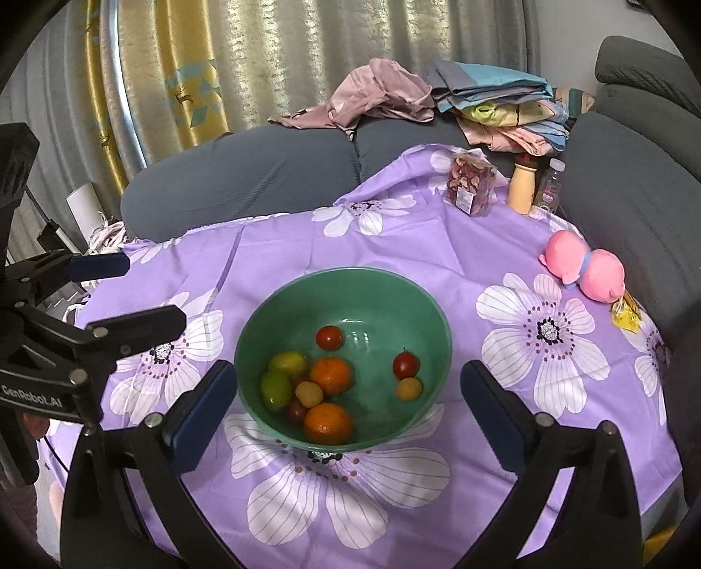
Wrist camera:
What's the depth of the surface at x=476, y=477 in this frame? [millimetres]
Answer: Approximately 182 mm.
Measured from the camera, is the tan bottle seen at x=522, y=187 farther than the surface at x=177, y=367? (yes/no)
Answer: Yes.
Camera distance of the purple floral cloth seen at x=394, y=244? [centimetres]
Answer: Approximately 45.4 cm.
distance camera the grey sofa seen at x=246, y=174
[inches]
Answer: Approximately 23.5 in.
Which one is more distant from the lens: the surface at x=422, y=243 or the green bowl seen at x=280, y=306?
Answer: The surface at x=422, y=243.
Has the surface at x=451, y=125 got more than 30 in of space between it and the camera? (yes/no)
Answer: No.
